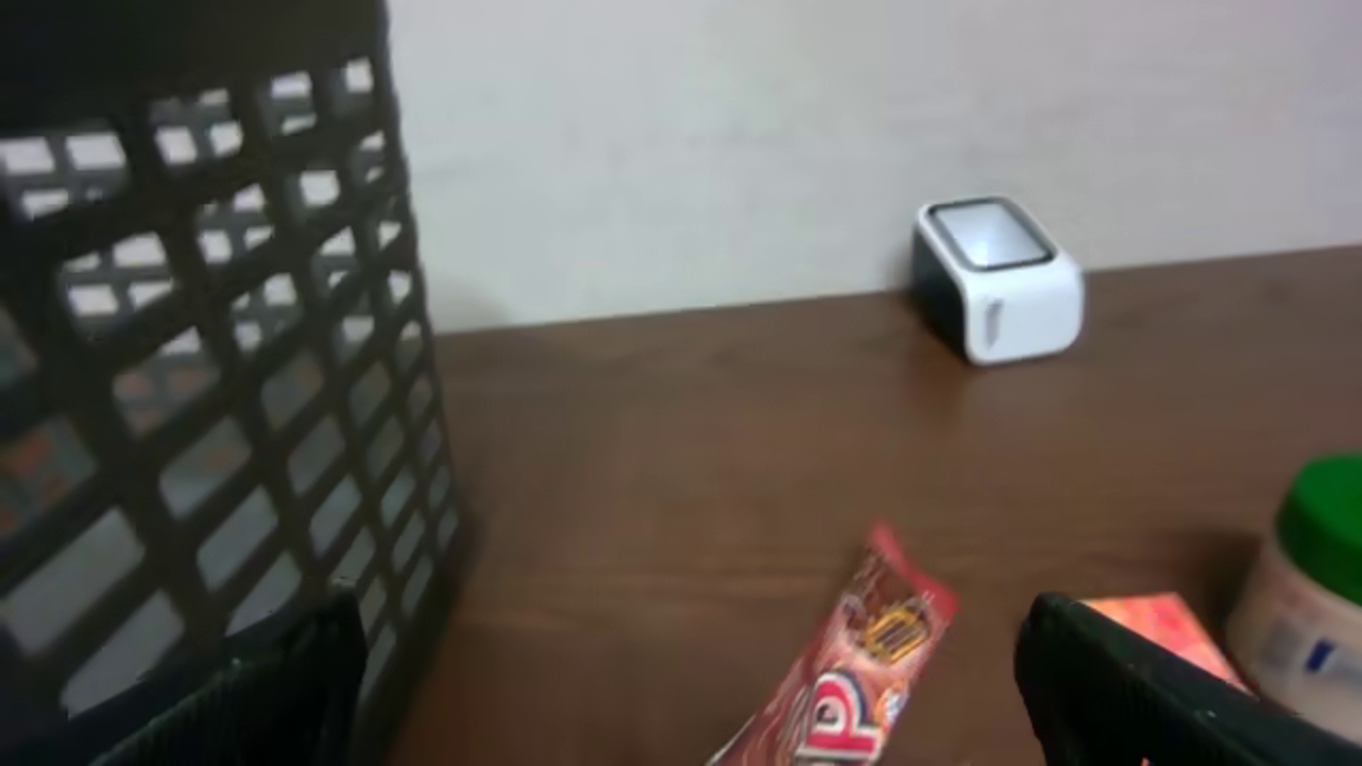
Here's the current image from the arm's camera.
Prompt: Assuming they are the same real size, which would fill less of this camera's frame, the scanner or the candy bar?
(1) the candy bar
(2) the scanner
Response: (2)

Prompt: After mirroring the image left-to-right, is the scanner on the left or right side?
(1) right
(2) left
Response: (2)

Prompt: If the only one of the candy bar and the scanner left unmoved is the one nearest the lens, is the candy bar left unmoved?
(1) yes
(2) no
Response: (1)

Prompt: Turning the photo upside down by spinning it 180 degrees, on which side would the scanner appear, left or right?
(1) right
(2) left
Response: (2)

